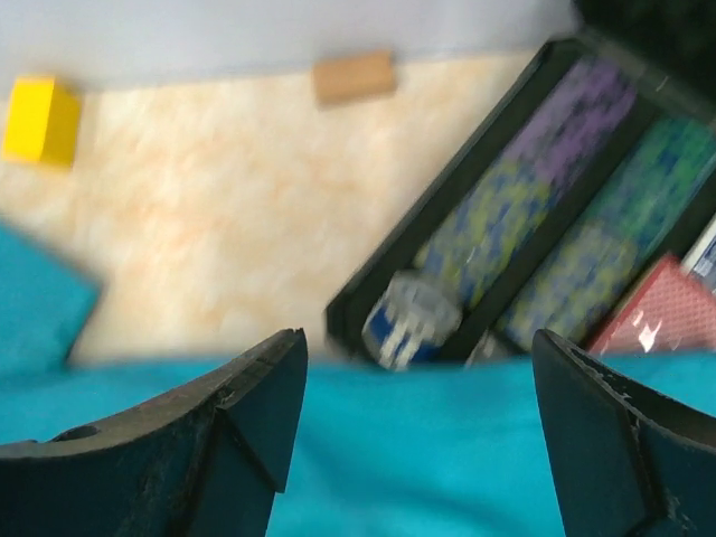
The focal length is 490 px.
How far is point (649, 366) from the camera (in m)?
0.205
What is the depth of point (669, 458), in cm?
6.6
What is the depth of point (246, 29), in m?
0.284
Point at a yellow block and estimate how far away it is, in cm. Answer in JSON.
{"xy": [41, 121], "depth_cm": 28.9}
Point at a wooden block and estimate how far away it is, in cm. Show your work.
Location: (354, 76)
Edges: (313, 85), (394, 71)
Size in the image = sqrt((394 - 313)^2 + (85 - 71)^2) = 82 px
True size ≈ 5.1 cm
Distance = focal length * true size / size in the image = 490 * 5.1 / 82 = 30.5 cm
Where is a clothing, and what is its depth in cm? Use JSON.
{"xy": [402, 448], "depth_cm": 22.5}
